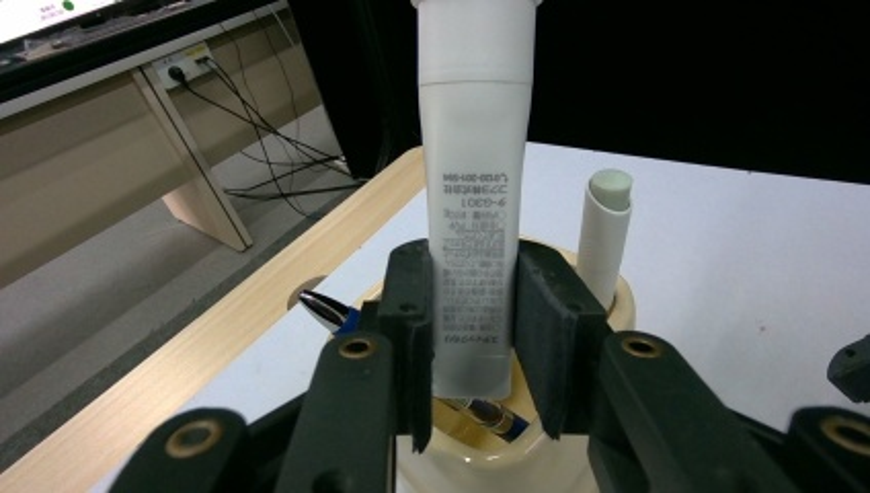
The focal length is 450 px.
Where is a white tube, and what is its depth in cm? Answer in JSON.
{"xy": [608, 187], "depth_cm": 11.5}
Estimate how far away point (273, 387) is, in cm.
28.3
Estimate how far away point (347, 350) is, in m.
0.072
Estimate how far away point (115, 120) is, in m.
1.249
